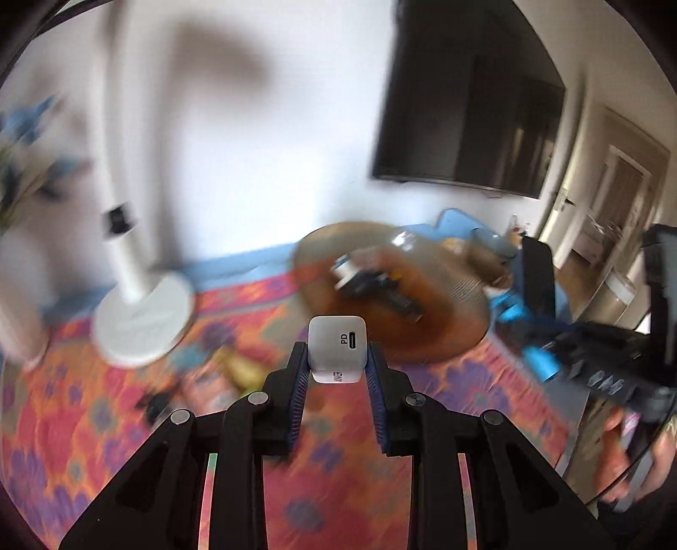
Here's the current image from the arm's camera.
- Tell me how wide the white plug adapter is. Roughly is fine.
- 3 cm
- What's the z-distance of the white plug adapter from the camera? Roughly is fine.
- 12 cm
- How far is the flowery cloth at x=360, y=503 away from the white plug adapter at x=337, y=339? Roughly is fine.
- 18 cm
